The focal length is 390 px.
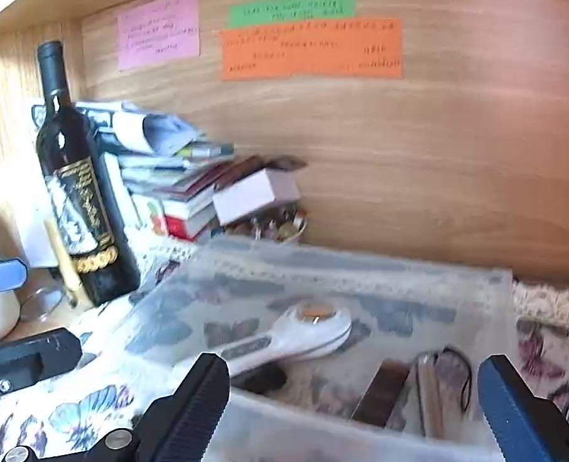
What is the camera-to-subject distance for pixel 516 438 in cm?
6.9

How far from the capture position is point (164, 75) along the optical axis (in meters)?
0.47

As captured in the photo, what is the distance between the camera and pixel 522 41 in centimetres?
28.2

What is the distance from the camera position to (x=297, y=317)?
0.970ft

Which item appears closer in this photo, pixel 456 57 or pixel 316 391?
pixel 316 391

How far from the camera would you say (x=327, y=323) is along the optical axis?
0.943 feet

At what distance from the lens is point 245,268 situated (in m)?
0.39

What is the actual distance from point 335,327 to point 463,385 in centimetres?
10.9

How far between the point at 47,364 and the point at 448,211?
387 millimetres

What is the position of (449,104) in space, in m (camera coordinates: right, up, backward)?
(0.157, 0.128, -0.344)

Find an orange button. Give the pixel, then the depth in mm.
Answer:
(317,311), 299 mm

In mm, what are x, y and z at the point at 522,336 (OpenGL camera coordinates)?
(204, -91, -282)

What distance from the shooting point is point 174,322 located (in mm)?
355

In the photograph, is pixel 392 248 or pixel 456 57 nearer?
pixel 456 57

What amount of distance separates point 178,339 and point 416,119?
31.3cm

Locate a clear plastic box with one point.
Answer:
(362, 437)

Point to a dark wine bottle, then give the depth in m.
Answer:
(80, 199), 0.355 m

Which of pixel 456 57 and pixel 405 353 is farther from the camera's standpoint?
pixel 456 57

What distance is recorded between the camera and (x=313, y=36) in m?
0.37

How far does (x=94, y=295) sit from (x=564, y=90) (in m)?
0.54
